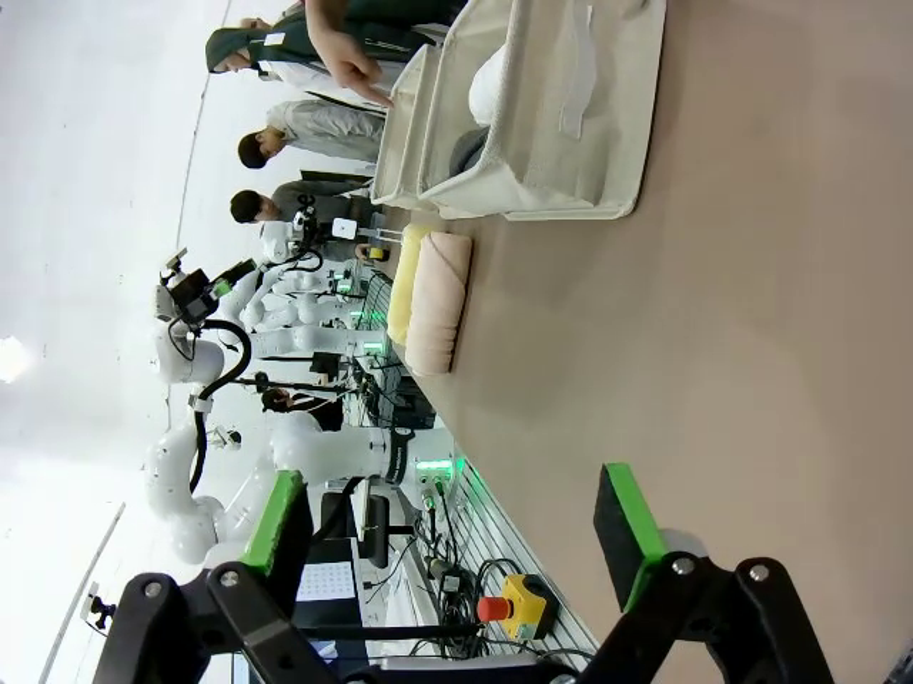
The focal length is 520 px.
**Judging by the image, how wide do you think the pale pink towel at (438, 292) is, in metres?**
0.071 metres

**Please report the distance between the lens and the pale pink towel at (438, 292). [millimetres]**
733 millimetres

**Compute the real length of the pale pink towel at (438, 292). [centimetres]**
21.1 centimetres

